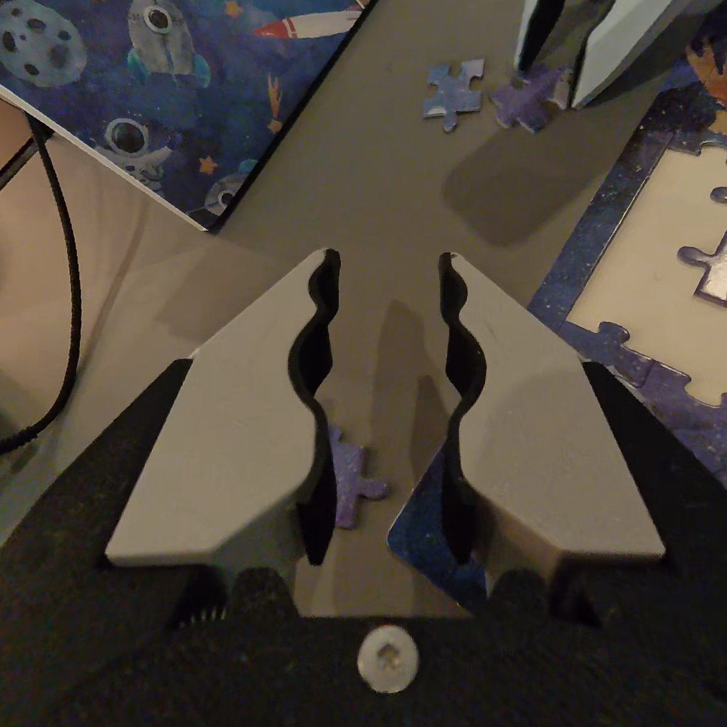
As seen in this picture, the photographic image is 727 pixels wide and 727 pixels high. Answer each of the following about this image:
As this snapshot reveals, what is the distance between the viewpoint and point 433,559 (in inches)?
6.47

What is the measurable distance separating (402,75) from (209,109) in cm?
9.4

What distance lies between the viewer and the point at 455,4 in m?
0.242

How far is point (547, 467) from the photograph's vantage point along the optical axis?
0.075 metres

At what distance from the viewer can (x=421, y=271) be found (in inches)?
7.84

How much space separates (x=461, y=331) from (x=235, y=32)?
210mm

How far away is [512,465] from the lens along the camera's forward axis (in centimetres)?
7.6

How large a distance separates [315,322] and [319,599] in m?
0.108

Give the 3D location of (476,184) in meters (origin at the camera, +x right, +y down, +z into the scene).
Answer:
(0.048, -0.076, 0.203)

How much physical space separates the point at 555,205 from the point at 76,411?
0.731 feet

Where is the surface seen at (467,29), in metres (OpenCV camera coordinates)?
(0.052, -0.166, 0.233)

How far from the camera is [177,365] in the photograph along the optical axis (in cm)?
9.7

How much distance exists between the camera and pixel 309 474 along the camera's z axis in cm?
7.6

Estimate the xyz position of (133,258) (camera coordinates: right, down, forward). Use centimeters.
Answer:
(-11.5, -5.4, 26.0)

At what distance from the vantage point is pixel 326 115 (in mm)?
247

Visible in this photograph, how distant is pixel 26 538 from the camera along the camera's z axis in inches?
2.78
